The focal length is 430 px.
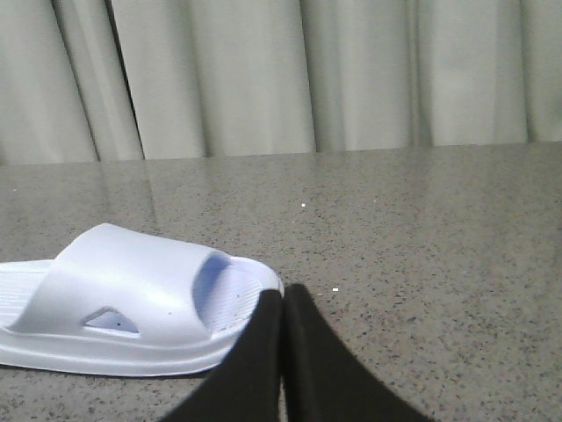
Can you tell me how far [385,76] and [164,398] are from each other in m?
0.49

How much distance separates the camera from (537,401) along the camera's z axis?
0.652 ft

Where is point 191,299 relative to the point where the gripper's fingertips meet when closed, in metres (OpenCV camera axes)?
(-0.050, 0.021, 0.114)

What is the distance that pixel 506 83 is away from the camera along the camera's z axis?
22.14 inches

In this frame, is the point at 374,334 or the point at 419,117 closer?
the point at 374,334

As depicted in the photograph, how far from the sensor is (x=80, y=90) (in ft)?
2.13

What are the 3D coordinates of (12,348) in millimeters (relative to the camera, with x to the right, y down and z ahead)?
(-151, 81, 240)

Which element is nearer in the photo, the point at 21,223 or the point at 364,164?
the point at 21,223

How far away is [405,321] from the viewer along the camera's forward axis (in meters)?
0.26

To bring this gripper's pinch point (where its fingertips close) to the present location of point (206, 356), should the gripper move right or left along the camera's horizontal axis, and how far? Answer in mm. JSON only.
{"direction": "left", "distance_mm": 41}

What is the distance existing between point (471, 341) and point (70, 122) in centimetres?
62.6

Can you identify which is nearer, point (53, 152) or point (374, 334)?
point (374, 334)

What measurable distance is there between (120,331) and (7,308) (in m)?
0.09

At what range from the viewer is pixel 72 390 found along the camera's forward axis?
227 millimetres

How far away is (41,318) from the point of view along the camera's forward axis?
22.8 centimetres

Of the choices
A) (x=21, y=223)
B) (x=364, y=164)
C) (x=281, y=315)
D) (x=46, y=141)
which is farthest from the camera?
(x=46, y=141)

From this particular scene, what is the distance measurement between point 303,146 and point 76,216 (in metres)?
0.32

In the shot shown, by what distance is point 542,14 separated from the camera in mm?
528

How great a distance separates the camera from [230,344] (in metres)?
0.22

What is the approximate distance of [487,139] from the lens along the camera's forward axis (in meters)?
0.59

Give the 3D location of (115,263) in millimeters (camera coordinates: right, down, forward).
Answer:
(-95, 34, 243)

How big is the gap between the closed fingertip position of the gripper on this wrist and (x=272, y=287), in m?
0.14

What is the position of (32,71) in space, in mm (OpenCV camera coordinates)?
(-363, -187, 625)

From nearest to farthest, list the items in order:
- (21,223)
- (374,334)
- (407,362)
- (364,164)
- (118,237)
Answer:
(407,362)
(374,334)
(118,237)
(21,223)
(364,164)

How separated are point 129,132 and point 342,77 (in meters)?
0.33

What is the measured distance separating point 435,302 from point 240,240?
0.567 feet

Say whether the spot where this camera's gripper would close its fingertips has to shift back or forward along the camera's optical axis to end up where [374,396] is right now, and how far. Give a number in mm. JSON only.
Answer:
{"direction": "back", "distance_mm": 51}
